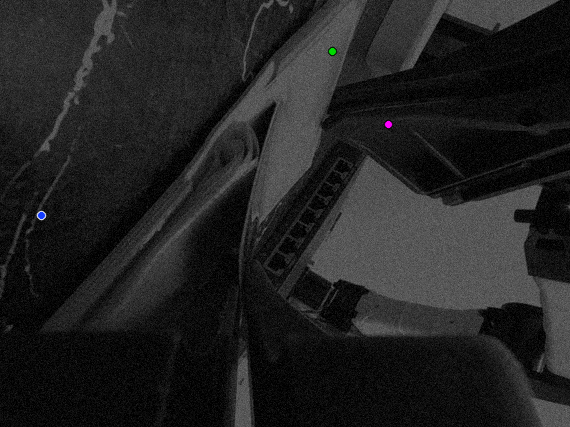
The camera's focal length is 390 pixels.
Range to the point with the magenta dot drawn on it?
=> 17.5 centimetres.
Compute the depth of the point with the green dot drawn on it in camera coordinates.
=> It's about 13.9 centimetres away.
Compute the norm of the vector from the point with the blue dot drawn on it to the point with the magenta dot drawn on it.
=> It's about 15.0 centimetres.
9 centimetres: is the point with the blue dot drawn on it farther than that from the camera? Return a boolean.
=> False
